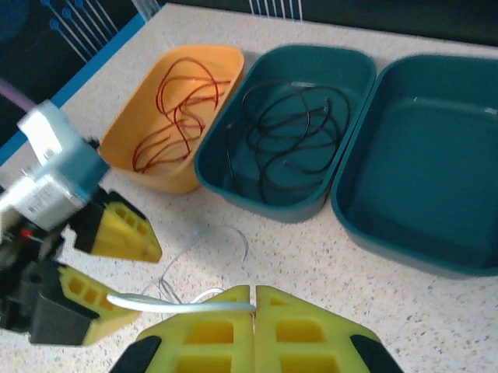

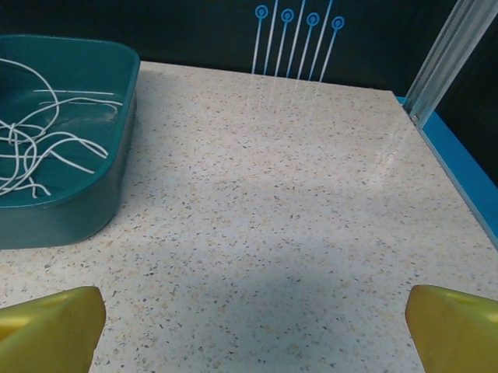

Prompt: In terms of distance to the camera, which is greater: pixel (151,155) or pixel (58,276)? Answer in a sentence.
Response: That would be pixel (151,155).

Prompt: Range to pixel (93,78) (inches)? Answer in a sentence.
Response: I'd estimate 14.0 inches.

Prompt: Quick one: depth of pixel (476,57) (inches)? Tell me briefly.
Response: Approximately 16.4 inches.

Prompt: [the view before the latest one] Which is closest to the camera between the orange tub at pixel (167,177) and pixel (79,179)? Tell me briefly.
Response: pixel (79,179)

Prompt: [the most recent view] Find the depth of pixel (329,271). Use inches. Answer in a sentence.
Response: I'd estimate 9.7 inches.

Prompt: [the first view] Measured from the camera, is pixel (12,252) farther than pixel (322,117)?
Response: no

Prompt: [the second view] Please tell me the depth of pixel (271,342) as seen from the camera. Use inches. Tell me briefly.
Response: 8.0 inches, roughly.

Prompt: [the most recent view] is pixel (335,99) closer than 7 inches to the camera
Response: no

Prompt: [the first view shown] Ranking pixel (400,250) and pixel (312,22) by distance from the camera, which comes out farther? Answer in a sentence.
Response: It would be pixel (312,22).

